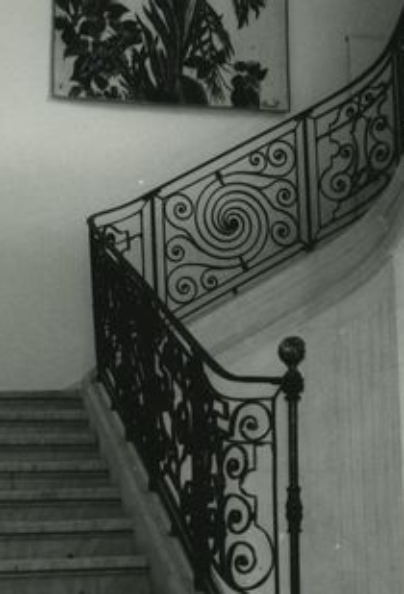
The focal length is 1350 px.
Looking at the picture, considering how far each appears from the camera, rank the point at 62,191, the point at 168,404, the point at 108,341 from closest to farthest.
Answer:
1. the point at 168,404
2. the point at 108,341
3. the point at 62,191

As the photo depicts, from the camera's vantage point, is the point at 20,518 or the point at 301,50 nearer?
the point at 20,518

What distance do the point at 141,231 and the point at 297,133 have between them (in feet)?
5.24

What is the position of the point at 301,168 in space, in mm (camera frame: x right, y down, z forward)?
(748, -973, 10238)

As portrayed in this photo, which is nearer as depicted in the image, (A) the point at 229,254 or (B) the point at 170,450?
(B) the point at 170,450

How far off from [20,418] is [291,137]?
3.87 metres

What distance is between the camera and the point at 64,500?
6.27 meters

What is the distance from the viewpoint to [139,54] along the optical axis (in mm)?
10072

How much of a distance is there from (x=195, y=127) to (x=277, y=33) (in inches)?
39.3

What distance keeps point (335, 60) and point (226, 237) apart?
5.74ft

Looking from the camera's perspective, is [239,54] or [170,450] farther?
[239,54]

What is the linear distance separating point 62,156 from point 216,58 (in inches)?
55.3

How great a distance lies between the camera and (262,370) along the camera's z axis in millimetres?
8406

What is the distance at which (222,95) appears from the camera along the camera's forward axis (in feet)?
33.4

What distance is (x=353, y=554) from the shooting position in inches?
322

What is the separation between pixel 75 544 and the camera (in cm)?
591

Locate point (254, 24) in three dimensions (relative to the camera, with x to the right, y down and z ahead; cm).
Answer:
(40, -208, 1033)

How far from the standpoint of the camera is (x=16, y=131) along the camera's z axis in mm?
9783

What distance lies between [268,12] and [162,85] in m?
1.05

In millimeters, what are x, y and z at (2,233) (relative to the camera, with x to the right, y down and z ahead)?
(-1426, -454, 9654)

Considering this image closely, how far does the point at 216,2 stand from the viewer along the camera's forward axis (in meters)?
10.3

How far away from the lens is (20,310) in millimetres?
9588

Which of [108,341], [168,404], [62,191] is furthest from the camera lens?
[62,191]
